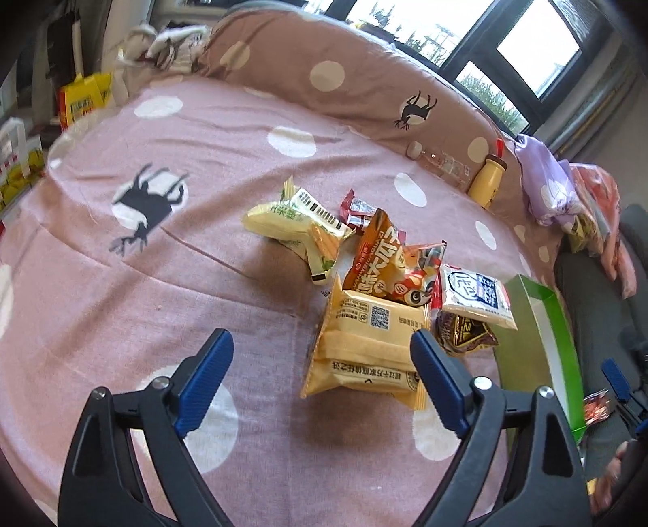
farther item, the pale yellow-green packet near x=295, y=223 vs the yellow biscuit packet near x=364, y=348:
the pale yellow-green packet
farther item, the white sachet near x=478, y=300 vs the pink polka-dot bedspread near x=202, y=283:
the white sachet
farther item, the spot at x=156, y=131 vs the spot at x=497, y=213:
the spot at x=497, y=213
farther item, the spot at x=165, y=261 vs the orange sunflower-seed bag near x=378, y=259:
the orange sunflower-seed bag near x=378, y=259
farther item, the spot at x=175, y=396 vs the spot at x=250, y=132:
the spot at x=250, y=132
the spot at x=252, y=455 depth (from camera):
11.0 cm
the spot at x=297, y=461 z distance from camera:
11.8 cm
